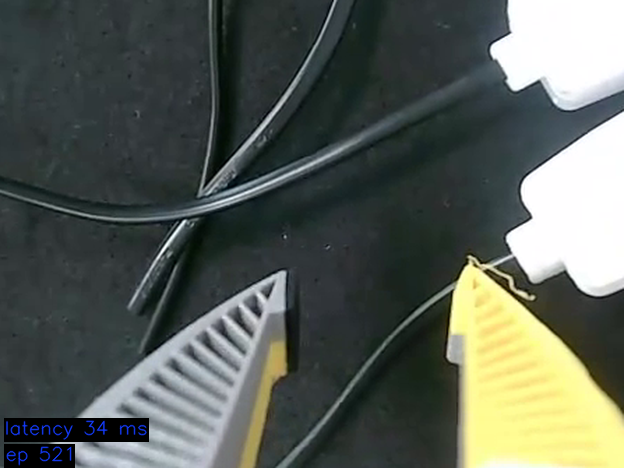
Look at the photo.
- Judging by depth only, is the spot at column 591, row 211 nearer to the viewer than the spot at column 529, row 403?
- No.
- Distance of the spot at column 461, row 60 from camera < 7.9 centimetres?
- No.
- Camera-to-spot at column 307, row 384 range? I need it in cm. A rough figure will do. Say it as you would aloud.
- Fifteen centimetres.
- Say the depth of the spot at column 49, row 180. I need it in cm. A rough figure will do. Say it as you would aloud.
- Eighteen centimetres.
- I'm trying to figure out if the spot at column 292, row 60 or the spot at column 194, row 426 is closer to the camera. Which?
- The spot at column 194, row 426.
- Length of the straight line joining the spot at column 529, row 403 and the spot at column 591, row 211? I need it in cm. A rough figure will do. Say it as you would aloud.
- Five centimetres.
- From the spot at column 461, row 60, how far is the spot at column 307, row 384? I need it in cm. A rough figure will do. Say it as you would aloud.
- Nine centimetres.
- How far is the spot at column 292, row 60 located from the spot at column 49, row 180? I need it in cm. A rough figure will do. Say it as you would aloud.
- Eight centimetres.
